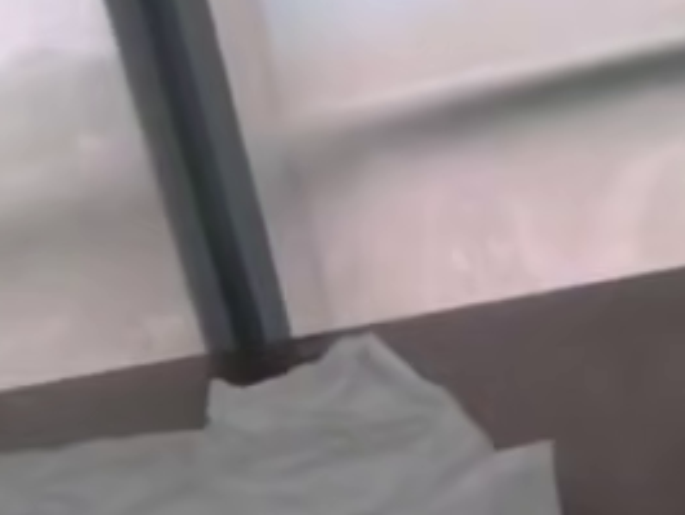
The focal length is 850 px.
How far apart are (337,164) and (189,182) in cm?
16.0

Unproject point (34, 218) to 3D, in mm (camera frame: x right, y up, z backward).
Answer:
(-345, 42, -963)

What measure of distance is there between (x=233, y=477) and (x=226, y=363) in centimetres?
21.5

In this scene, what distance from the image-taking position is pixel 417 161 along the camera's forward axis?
92.9cm

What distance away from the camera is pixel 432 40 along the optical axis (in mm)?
899

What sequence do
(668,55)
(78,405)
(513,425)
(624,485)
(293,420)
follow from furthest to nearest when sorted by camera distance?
(668,55) → (78,405) → (293,420) → (513,425) → (624,485)

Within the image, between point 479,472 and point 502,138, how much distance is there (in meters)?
0.511

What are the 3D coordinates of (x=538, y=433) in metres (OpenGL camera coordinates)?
(0.119, -0.106, -0.508)

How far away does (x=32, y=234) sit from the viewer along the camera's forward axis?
0.967 m

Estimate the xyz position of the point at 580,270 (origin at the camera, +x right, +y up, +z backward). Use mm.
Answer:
(260, -16, -940)

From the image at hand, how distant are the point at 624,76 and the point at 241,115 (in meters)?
0.397

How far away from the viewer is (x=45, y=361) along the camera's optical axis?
100.0cm

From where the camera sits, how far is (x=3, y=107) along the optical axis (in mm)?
933

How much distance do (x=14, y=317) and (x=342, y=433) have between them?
57.8 centimetres

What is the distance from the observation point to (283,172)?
94.3 centimetres

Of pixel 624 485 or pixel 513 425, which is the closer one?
pixel 624 485

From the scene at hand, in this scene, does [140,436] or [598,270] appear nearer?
[140,436]

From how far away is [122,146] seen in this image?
36.98 inches

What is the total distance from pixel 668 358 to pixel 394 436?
0.191 metres

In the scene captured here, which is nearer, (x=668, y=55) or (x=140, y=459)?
(x=140, y=459)

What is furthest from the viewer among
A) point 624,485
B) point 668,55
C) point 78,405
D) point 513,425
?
point 668,55

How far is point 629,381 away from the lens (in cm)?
54.5

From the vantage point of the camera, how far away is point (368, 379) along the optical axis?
63.0 cm
